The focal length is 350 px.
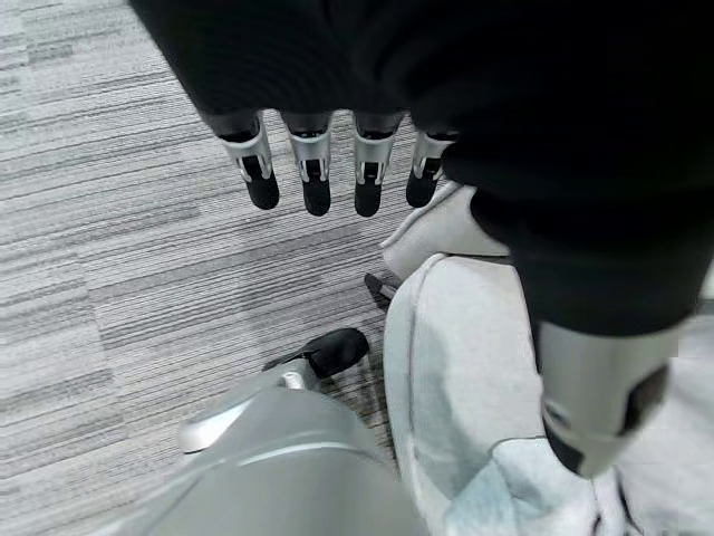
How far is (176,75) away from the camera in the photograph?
0.266ft

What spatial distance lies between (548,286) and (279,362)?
21.97 inches

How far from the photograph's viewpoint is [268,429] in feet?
0.53

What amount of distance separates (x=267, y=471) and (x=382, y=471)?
4.4 centimetres

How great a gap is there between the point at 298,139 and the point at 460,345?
0.21 m

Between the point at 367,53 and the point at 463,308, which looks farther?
the point at 463,308

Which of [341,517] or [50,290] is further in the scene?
[50,290]

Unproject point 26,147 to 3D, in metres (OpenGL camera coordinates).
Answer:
(-0.544, 0.226, -0.556)

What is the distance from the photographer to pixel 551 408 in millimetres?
86

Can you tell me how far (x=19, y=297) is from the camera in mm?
537

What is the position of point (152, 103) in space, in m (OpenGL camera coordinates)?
(-0.356, 0.311, -0.587)

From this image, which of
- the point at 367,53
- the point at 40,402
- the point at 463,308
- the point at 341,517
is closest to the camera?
the point at 367,53

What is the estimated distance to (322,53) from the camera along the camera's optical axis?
0.201ft

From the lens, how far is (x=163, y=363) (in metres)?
0.56

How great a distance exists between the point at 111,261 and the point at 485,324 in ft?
1.90

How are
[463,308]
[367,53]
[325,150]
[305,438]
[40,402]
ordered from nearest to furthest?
1. [367,53]
2. [305,438]
3. [325,150]
4. [463,308]
5. [40,402]

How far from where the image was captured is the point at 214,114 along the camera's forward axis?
9.4cm

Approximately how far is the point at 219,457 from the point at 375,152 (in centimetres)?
15.5

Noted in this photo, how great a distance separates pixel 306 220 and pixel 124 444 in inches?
17.94

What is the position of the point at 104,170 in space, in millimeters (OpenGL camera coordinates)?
(-422, 192, -568)

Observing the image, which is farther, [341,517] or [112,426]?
[112,426]

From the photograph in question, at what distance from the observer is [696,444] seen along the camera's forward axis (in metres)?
0.20

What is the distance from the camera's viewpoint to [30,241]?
1.790ft
